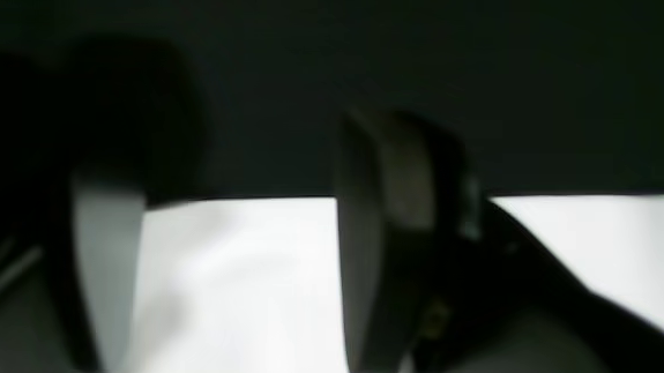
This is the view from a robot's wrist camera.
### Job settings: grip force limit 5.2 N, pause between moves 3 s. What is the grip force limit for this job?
The grip force limit is 5.2 N.

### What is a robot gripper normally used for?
Grasping and holding objects

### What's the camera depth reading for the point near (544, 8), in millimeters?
That's 220 millimeters.

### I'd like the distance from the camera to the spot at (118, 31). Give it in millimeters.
Estimated at 153 millimeters.

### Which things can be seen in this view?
A black area, a bright white surface, and some blurred dark and grey parts are in view.

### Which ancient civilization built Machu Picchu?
The Inca

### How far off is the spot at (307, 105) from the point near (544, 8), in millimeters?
That's roughly 97 millimeters.

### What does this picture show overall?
It is a blurry close-up of dark and grey parts, probably a gripper's, in front of a bright white area with a black area above it.

